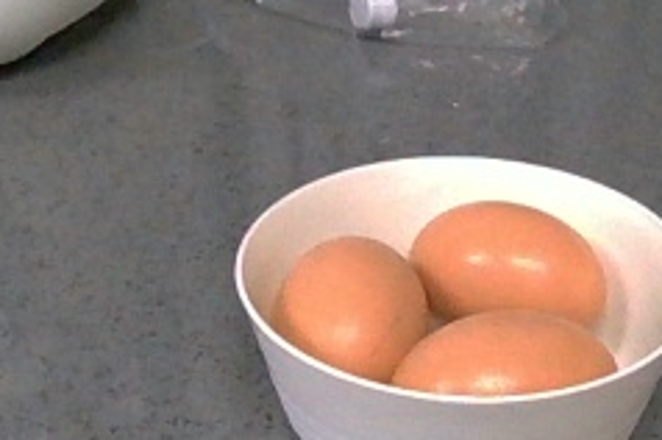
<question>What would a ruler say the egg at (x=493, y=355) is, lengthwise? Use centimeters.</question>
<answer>4.8</answer>
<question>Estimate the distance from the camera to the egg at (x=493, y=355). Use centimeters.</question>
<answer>25.4</answer>
